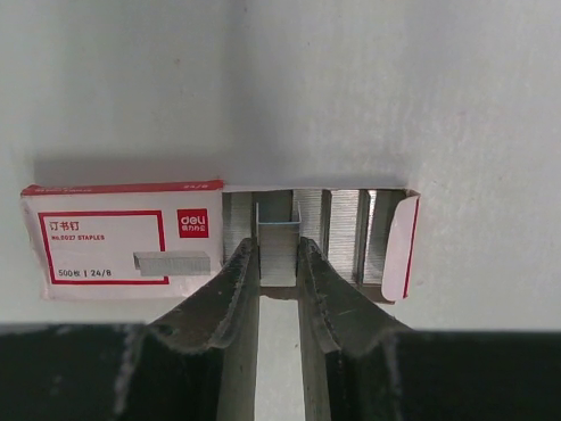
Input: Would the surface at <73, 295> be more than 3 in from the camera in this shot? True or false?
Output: true
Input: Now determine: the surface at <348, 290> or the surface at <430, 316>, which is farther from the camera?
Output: the surface at <430, 316>
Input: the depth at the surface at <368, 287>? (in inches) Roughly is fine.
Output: 6 in
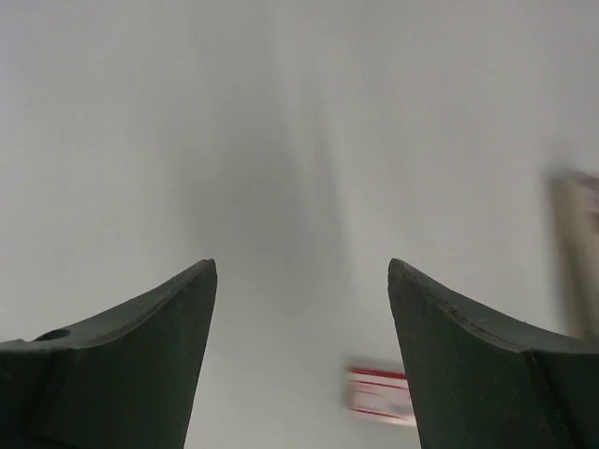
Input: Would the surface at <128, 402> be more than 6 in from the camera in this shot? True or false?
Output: false
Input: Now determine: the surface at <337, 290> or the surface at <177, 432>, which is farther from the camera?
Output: the surface at <337, 290>
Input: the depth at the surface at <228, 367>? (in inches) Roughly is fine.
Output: 13 in
